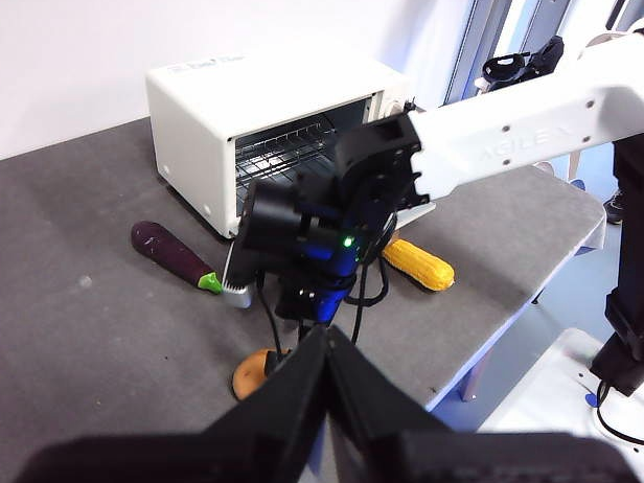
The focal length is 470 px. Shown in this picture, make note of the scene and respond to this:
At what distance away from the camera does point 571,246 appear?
2.697 feet

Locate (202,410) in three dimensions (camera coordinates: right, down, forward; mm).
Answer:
(-134, 190, 534)

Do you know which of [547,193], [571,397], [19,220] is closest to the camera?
[571,397]

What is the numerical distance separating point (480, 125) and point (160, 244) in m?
0.477

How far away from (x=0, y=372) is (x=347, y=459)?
1.936ft

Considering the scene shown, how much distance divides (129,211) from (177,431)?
15.07 inches

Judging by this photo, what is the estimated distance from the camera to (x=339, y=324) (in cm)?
64.2

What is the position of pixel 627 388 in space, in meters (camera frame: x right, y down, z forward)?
(0.385, 0.185, 0.595)

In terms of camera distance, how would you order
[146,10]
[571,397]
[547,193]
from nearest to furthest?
[571,397]
[146,10]
[547,193]

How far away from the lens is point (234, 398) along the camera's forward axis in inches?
21.61

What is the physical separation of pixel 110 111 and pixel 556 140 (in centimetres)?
83.1

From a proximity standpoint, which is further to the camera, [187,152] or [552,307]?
[552,307]

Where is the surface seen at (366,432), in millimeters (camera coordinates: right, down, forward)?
(7, 31, 76)

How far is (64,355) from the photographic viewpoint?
56.4 cm

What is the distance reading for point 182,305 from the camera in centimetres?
63.7

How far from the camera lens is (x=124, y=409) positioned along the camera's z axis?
1.726 feet

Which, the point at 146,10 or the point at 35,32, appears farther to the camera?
the point at 146,10

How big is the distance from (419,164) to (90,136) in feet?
2.470

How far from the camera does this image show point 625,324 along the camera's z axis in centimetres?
53.8

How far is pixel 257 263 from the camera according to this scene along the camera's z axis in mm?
460

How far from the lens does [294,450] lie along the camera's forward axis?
3.11 inches

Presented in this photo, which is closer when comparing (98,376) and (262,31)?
(98,376)

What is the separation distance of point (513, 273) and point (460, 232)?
0.364 feet
